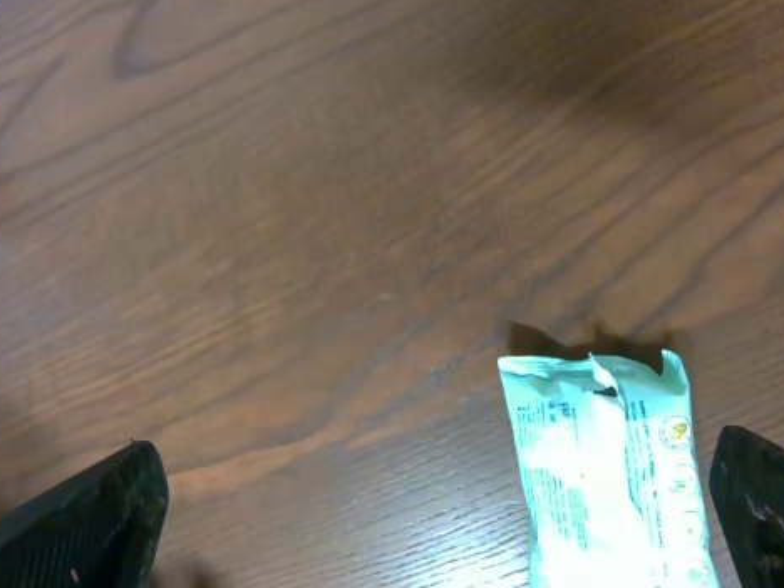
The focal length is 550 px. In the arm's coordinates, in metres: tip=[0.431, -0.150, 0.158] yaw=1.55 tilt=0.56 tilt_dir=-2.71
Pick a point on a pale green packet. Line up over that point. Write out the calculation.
Pale green packet: at (600, 412)
Going straight down, the gripper lands at: (515, 389)
Offset right in the image ≈ 0.035 m
Offset up in the image ≈ -0.007 m
Image right, in the arm's axes = (cos(yaw), sin(yaw)) = (cos(1.55), sin(1.55)) = (0.021, 1.000)
Image up, in the arm's axes = (-sin(yaw), cos(yaw)) = (-1.000, 0.021)
Move = offset right * image right + offset up * image up = 0.035 * (0.021, 1.000) + (-0.007) * (-1.000, 0.021) = (0.008, 0.035) m
New position = tip + move = (0.431, -0.150) + (0.008, 0.035) = (0.439, -0.115) m
Distance to move = sqrt(0.008^2 + 0.035^2) = 0.036 m
Lined up before moving (within 0.02 m)? 0.036 >= 0.02, so no
